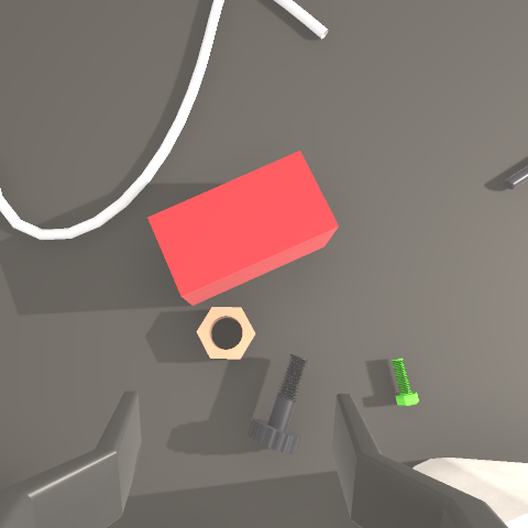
Question: to point at the block how must the gripper move in left right and up down
(in cm) A rough figure will do. Use signs: + is right and down.
Answer: +0, -4

Question: The bolt at (281, 414) sideways from the fingers: how far (cm)? A rough figure will do. Use signs: + is right.
Answer: +2

Question: What tool-frame translation puts the tip on the spot at pixel (488, 475) (cm)? A rough figure will do. Positive means right and down and forward.
Answer: +11, +5, +4

Question: Which way is the bolt at (404, 385) from the fingertips, left or right, and how far (cm)? A rough figure will do. Positive means right.
Answer: +8

Question: Which direction, left or right, aligns the end effector with the nut at (207, 332)?
Answer: left

Question: Would the gripper still be short of the block after advancing 16 centimeters in the direction it points? True or false?
Answer: False.

